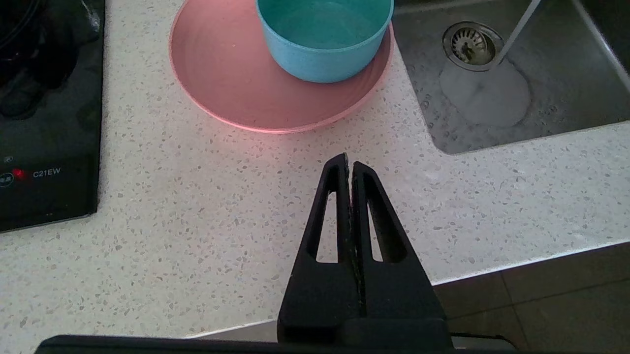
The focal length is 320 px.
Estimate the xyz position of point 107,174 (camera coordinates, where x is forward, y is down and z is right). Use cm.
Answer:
(27.6, -0.5, -18.6)

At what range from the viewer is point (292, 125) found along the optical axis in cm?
27.4

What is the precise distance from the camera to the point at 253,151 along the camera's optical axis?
283 mm

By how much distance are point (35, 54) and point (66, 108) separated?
7.9 centimetres

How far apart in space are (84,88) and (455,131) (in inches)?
13.92

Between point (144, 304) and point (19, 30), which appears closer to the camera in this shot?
point (144, 304)

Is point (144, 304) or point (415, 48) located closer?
point (144, 304)

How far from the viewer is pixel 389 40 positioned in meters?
0.283

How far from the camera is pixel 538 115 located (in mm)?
298

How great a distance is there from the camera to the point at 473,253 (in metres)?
0.253

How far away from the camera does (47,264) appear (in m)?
0.250

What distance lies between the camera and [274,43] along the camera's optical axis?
0.256m

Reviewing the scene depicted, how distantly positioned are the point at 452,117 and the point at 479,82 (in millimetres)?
51

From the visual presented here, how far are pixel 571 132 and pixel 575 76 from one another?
6.5cm

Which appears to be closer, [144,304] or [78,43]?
[144,304]

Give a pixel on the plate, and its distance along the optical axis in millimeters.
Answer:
[231,83], 292 millimeters

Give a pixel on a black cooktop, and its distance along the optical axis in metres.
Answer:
[45, 123], 0.290 metres

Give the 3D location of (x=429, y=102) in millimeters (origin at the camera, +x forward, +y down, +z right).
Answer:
(302, -74, 104)

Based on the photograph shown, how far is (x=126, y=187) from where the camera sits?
10.71 inches
